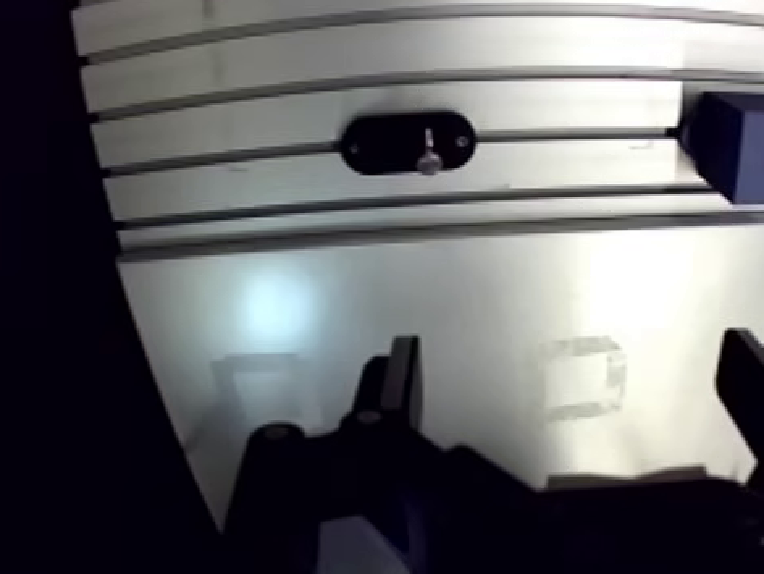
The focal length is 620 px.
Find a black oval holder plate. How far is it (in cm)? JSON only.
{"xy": [382, 143], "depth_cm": 46.3}
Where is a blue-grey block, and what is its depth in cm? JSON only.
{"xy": [751, 133], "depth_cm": 41.3}
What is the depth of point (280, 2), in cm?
41.4
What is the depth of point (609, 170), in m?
0.50
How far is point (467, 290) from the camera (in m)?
0.53
